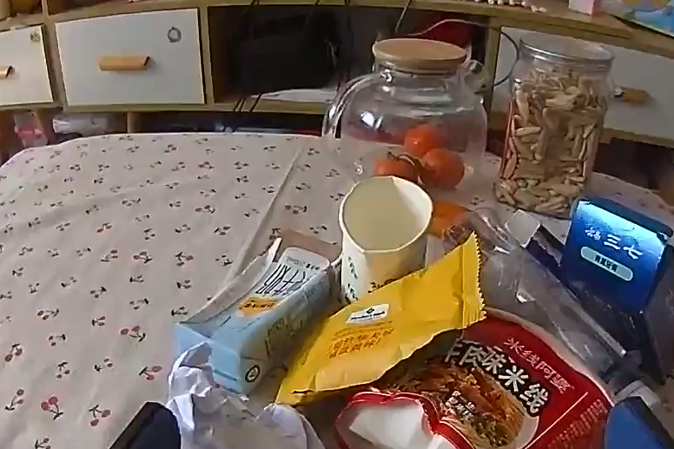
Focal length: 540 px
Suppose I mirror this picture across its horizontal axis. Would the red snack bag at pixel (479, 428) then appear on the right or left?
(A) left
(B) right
(B) right
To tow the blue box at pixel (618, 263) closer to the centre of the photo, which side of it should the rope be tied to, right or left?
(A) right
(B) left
(B) left
